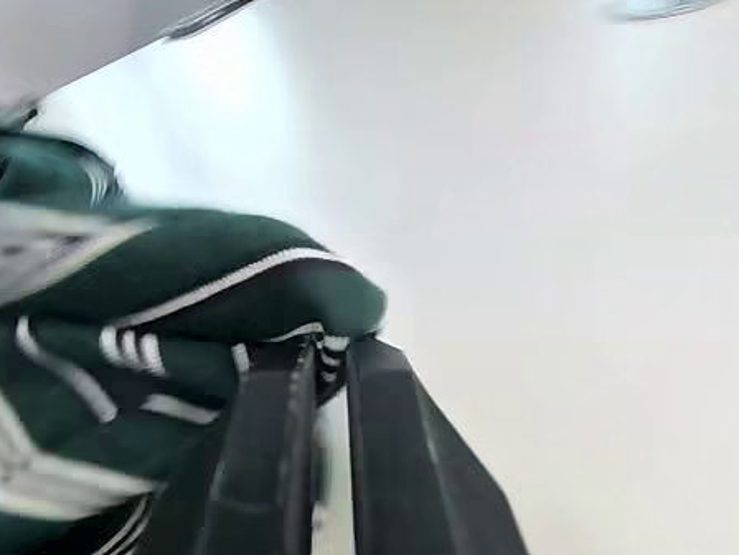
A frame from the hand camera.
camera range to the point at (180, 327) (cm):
10
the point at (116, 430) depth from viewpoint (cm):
10
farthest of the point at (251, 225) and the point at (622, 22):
point at (622, 22)
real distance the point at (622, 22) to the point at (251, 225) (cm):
27
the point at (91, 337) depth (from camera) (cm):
10
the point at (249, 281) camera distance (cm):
9
